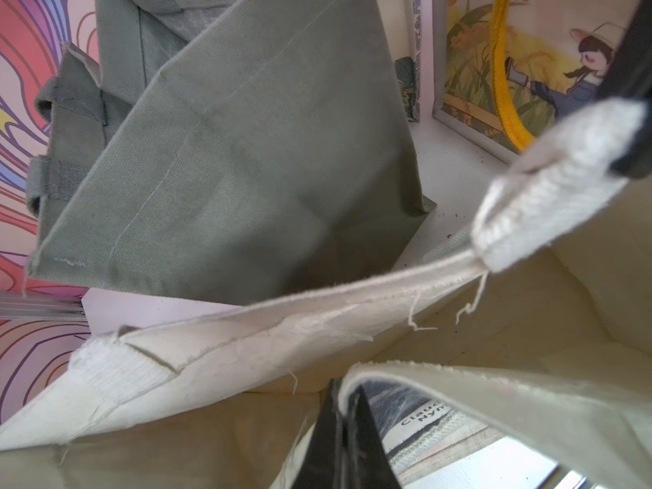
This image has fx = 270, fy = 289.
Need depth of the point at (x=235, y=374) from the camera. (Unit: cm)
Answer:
13.5 centimetres
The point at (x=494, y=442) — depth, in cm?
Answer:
27.4 centimetres
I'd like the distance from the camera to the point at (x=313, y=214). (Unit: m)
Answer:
0.236 metres
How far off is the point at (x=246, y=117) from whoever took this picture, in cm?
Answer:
15.6 centimetres
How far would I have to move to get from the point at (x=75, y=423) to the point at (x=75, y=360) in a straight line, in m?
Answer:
0.048 metres
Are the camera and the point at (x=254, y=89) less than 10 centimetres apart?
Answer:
no
